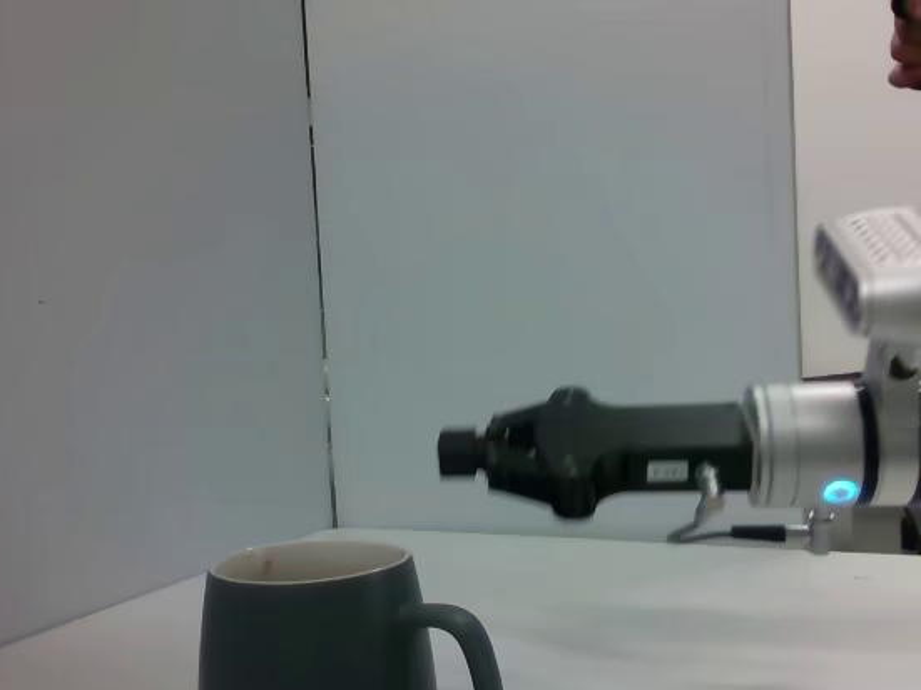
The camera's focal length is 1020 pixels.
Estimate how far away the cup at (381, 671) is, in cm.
37.2
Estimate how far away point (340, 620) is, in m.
0.358
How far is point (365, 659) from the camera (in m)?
0.360
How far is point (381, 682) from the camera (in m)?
0.363
